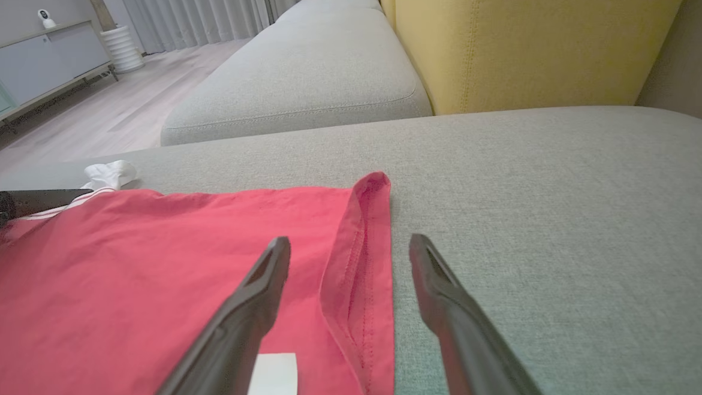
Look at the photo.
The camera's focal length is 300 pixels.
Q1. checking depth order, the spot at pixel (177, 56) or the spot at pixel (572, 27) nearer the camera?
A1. the spot at pixel (572, 27)

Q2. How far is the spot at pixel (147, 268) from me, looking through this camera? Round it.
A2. 20 centimetres

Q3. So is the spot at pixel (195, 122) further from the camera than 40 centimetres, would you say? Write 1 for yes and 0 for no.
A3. 1

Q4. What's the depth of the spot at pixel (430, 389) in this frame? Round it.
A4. 14 centimetres

